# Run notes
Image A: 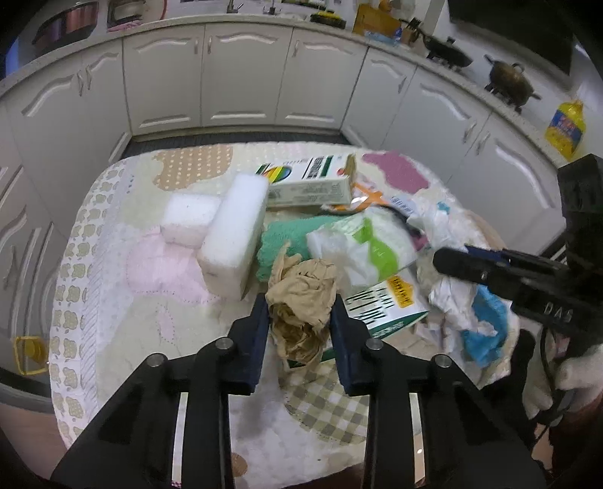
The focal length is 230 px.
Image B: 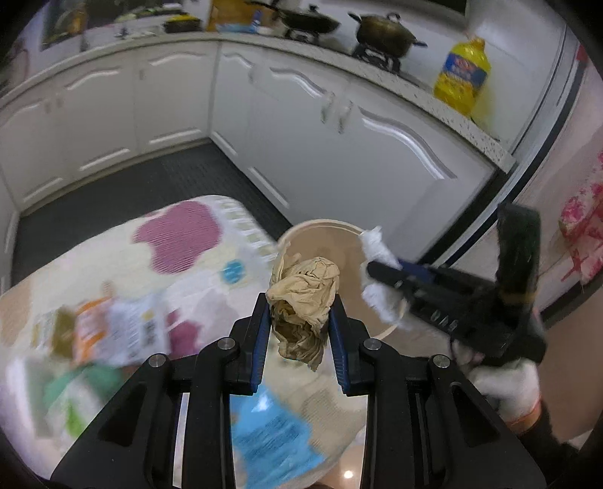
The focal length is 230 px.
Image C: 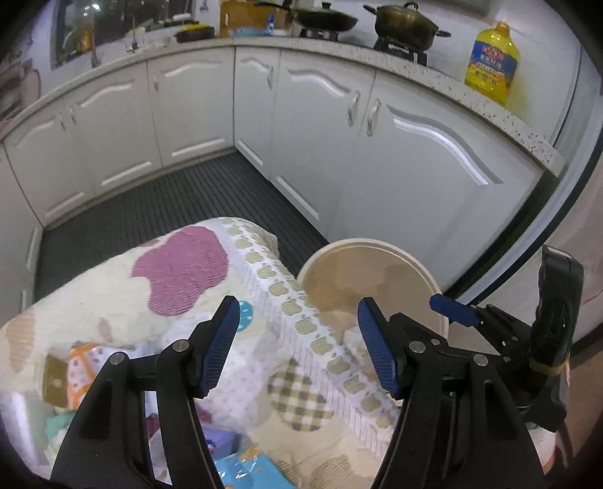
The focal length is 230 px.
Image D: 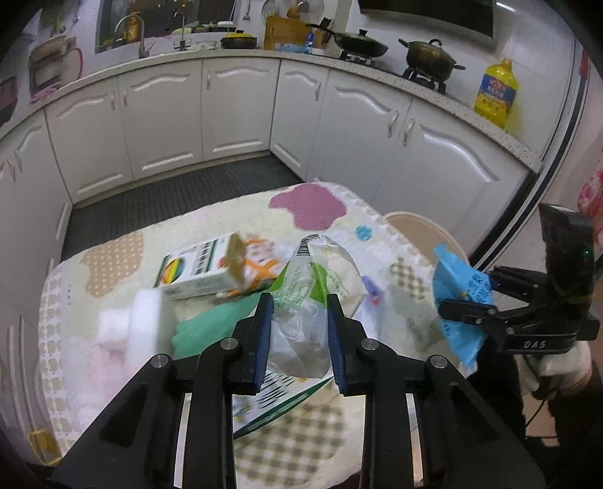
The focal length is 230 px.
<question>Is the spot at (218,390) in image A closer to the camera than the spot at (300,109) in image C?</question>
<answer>Yes.</answer>
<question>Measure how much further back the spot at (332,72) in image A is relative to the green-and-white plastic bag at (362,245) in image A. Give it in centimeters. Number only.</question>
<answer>94.4</answer>
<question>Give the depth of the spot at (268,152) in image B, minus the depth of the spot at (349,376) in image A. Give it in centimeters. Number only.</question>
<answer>85.5</answer>
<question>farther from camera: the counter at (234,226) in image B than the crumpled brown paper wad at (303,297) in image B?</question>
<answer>Yes.</answer>
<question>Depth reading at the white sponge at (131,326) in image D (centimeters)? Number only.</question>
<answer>15.0</answer>
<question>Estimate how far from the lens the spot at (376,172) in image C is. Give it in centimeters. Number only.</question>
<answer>58.9</answer>
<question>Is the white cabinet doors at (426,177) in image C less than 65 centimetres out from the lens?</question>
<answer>Yes.</answer>
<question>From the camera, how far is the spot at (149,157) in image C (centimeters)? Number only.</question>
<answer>104.4</answer>
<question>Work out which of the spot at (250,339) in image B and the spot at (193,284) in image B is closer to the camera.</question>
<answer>spot at (250,339) in image B</answer>
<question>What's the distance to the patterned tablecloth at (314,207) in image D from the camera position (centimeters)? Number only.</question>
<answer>38.8</answer>
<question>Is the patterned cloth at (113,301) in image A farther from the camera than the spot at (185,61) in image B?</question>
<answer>No.</answer>
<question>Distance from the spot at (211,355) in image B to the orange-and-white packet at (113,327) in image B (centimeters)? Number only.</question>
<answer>19.5</answer>
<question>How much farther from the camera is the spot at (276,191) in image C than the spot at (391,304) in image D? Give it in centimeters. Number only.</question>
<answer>88.0</answer>
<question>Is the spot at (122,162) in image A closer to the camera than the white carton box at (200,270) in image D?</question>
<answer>No.</answer>
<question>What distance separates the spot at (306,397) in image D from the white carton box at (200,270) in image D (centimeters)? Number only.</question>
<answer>14.8</answer>
